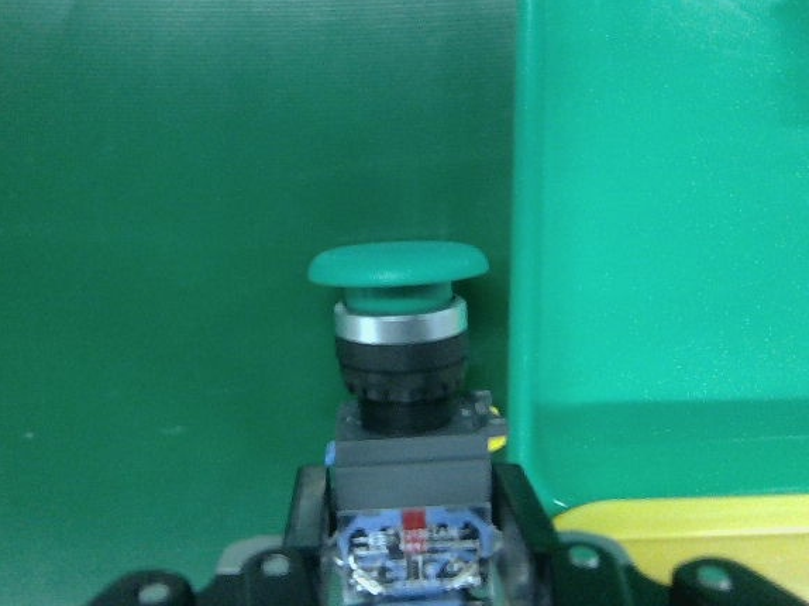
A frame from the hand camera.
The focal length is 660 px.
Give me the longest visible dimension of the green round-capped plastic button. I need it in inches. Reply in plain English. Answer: About 1.5 in, I think.
